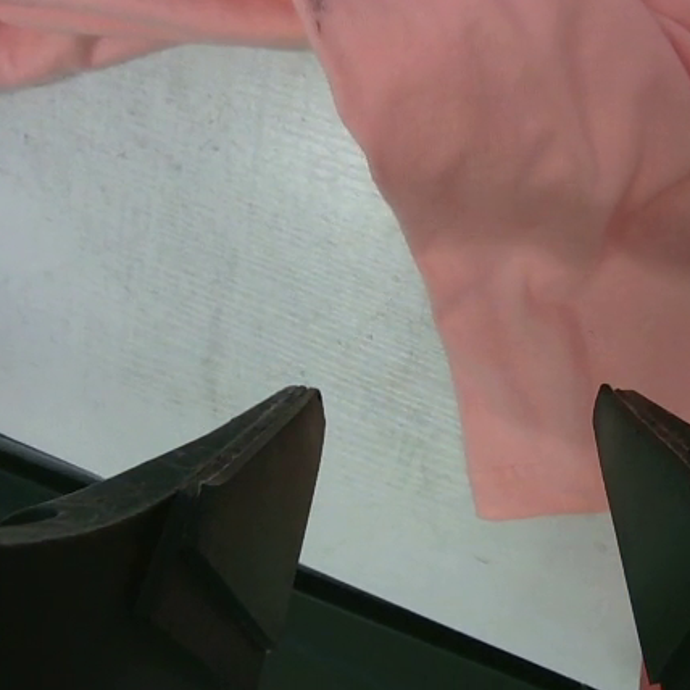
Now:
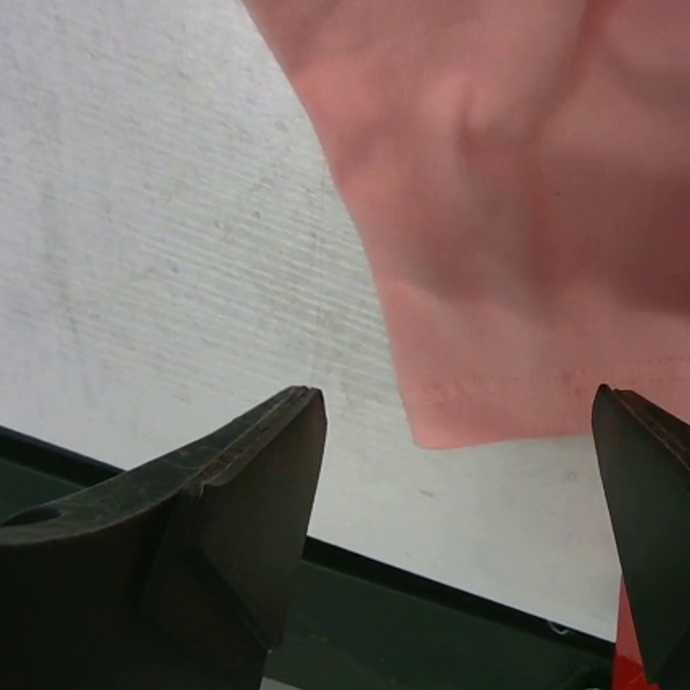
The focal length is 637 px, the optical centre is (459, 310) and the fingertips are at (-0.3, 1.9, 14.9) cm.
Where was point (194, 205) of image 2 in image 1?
[324, 328]
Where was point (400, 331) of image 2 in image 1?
[471, 424]
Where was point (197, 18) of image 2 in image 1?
[347, 209]
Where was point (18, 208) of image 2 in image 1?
[192, 325]
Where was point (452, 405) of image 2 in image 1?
[508, 485]
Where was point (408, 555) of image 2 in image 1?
[463, 617]
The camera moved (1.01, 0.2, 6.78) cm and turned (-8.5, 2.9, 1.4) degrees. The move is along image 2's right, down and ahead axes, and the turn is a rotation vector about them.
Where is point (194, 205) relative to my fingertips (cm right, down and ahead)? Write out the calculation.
Same point in image 1: (324, 328)
Lens distortion: small
Corrected for the turn = (324, 328) rotated by (8.5, -2.9, -1.4) degrees = (288, 237)
Disparity in x = 288 - 194 = 94 px
Pixels from centre = 288 - 459 = -171 px
Depth = (focal length * move right - pixels from centre * move ahead) / disparity = (637 * 1.01 - (-171) * 6.78) / 94 = (643.37 - (-1159.38)) / 94 = 1802.75 / 94 = 19.2 cm
Right of the camera = (x - centre x) * depth / focal length = (194 - 459) * 19.2 / 637 = -8.0 cm
Down from the camera = (y - centre y) * depth / focal length = (205 - 310) * 19.2 / 637 = -3.2 cm
From the fingertips = (right, down, depth) - fingertips = (-8.0, -3.2, 19.2) - (-0.3, 1.9, 14.9) = (-7.7, -5.1, 4.3) cm
Between the fingers? no
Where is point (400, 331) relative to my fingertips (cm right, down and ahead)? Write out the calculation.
Same point in image 1: (471, 424)
Lens distortion: small
Corrected for the turn = (471, 424) rotated by (8.5, -2.9, -1.4) degrees = (440, 328)
Disparity in x = 440 - 400 = 40 px
Pixels from centre = 440 - 459 = -19 px
Depth = (focal length * move right - pixels from centre * move ahead) / disparity = (637 * 1.01 - (-19) * 6.78) / 40 = (643.37 - (-128.82)) / 40 = 772.19 / 40 = 19.3 cm
Right of the camera = (x - centre x) * depth / focal length = (400 - 459) * 19.3 / 637 = -1.8 cm
Down from the camera = (y - centre y) * depth / focal length = (331 - 310) * 19.3 / 637 = 0.6 cm
From the fingertips = (right, down, depth) - fingertips = (-1.8, 0.6, 19.3) - (-0.3, 1.9, 14.9) = (-1.5, -1.3, 4.4) cm
Between the fingers? no
